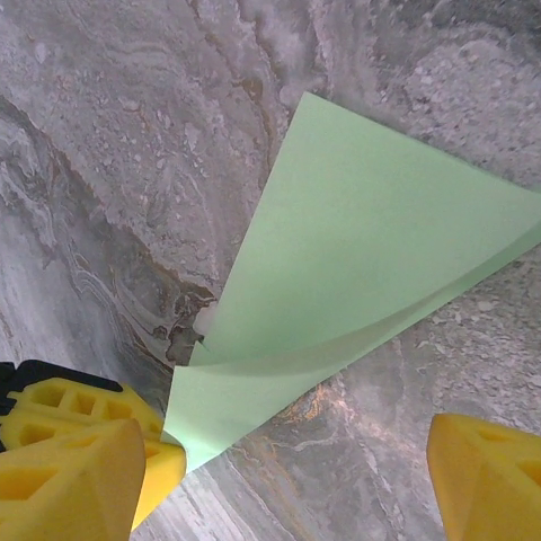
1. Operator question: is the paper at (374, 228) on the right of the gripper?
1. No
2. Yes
2. Yes
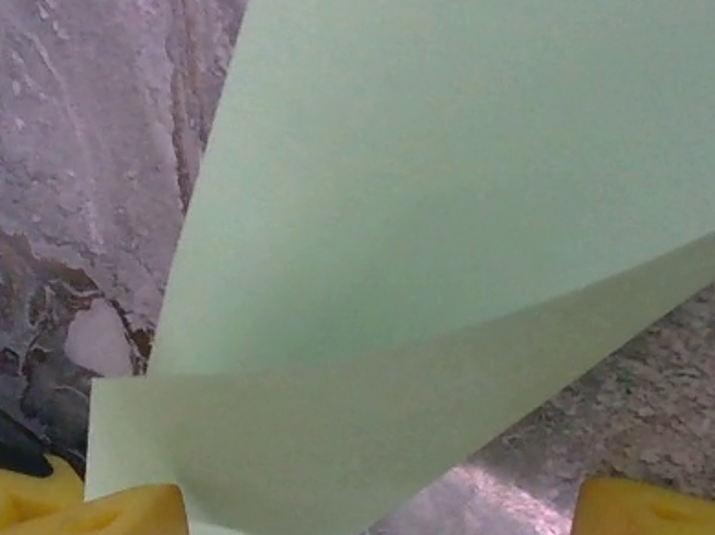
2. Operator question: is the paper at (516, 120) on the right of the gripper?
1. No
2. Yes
2. Yes
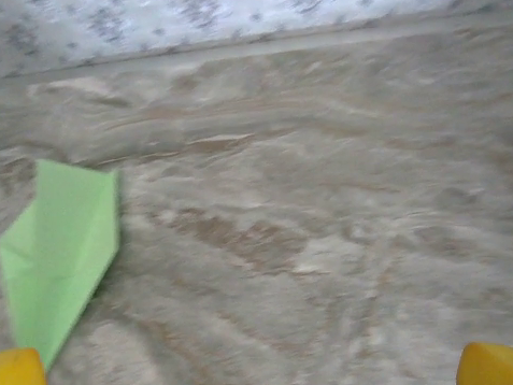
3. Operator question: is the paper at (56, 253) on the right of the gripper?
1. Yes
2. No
2. No
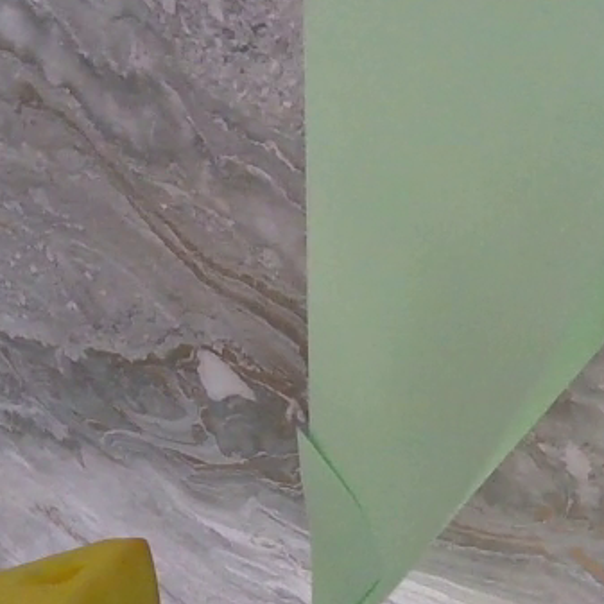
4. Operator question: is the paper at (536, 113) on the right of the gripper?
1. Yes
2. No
1. Yes
